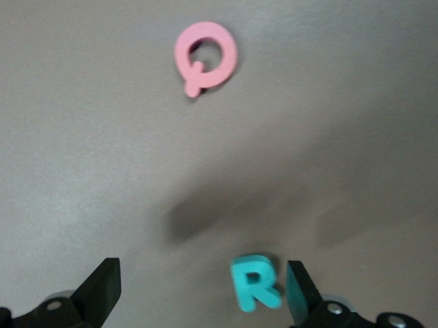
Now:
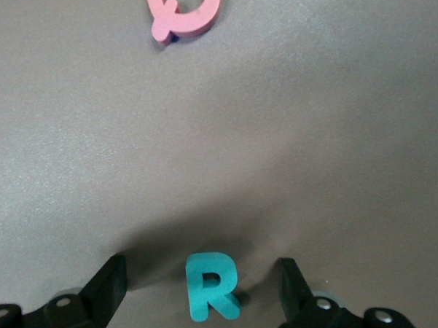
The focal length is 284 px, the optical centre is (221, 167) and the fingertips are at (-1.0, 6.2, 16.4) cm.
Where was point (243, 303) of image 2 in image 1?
[282, 294]
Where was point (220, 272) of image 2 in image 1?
[260, 271]
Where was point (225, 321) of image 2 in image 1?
[270, 309]
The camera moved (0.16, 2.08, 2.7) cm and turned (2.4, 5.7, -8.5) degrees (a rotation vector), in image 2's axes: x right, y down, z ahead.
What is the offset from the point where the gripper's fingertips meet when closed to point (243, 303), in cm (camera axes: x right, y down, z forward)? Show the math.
Same point in image 1: (282, 294)
Lens distortion: small
With the camera's turn undone = (282, 294) rotated by (-2.4, -5.7, 8.5) degrees = (234, 312)
Disparity in x = 234 - 243 = -9 px, too small to triangulate
Estimated depth ≈ 14.7 cm
Right of the camera = (x - centre x) * depth / focal length = (243 - 221) * 14.7 / 284 = 1.1 cm
Down from the camera = (y - centre y) * depth / focal length = (303 - 167) * 14.7 / 284 = 7.0 cm
From the fingertips = (right, down, depth) - fingertips = (1.1, 7.0, 14.7) - (-1.0, 6.2, 16.4) = (2.1, 0.8, -1.7) cm
Would the fingertips close on that exact spot? maybe
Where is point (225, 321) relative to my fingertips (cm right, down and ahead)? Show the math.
Same point in image 1: (270, 309)
Lens distortion: small
With the camera's turn undone = (270, 309) rotated by (-2.4, -5.7, 8.5) degrees = (220, 327)
Disparity in y = 327 - 321 = 6 px, too small to triangulate
Estimated depth ≈ 14.9 cm
Right of the camera = (x - centre x) * depth / focal length = (225 - 221) * 14.9 / 284 = 0.2 cm
Down from the camera = (y - centre y) * depth / focal length = (321 - 167) * 14.9 / 284 = 8.1 cm
From the fingertips = (right, down, depth) - fingertips = (0.2, 8.1, 14.9) - (-1.0, 6.2, 16.4) = (1.2, 1.9, -1.5) cm
Would the fingertips close on that exact spot? no
